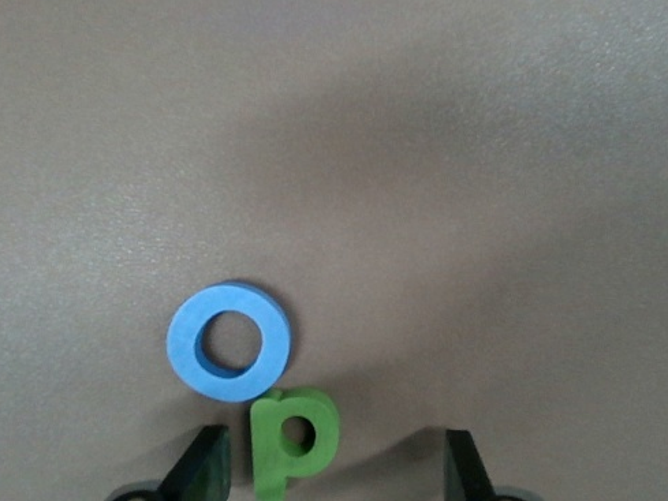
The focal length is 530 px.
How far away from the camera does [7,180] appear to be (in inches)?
5.78

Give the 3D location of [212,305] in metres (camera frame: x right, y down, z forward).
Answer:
(-0.032, 0.015, 0.142)

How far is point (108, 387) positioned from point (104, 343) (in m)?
0.01

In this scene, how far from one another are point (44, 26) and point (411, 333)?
127 millimetres

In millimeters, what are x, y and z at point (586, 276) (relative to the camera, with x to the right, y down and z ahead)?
(74, 8, 150)

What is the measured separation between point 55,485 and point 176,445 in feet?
0.12

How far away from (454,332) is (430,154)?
0.168 feet

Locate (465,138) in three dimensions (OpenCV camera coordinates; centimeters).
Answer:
(3.6, -3.1, 14.6)

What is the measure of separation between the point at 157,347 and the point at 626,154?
0.14 m

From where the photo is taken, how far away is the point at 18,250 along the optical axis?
0.15 m

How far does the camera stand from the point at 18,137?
14.6 cm

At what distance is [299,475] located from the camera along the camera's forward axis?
14.8cm

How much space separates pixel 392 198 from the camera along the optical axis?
5.80 inches

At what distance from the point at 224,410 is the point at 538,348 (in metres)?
0.09

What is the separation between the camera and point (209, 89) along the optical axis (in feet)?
0.47

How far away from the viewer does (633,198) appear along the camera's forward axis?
0.484 feet

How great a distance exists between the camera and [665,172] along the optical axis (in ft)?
0.48

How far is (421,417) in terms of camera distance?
15.4cm
